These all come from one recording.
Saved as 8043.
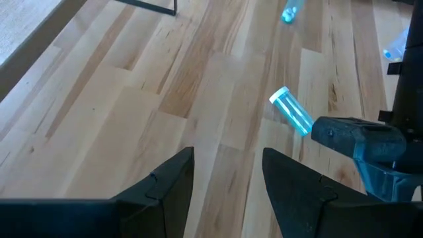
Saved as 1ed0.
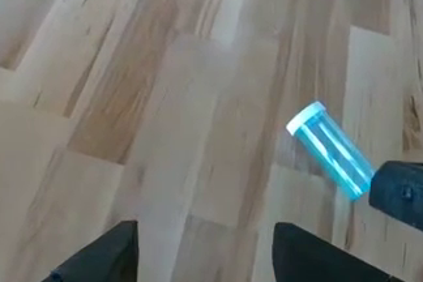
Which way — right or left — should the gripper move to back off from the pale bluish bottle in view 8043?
left
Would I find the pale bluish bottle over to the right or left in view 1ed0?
right
